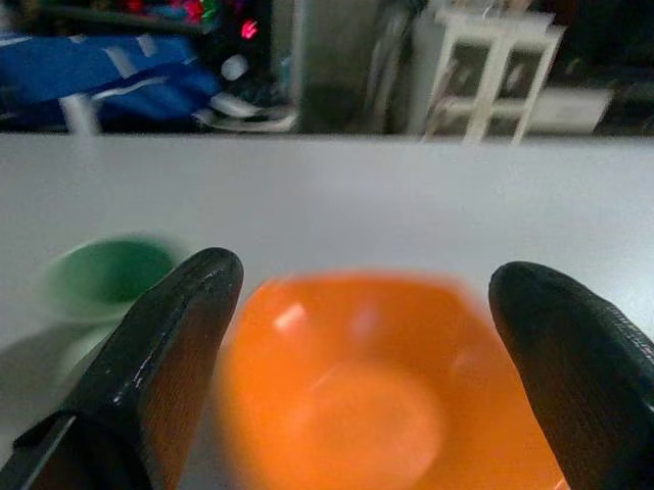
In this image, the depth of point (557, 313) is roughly 7.7 cm.
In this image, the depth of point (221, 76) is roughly 96.5 cm.
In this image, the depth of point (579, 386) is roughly 7.0 cm.
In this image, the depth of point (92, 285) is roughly 27.0 cm.
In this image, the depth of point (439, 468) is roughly 25.4 cm.
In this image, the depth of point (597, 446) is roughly 6.6 cm.
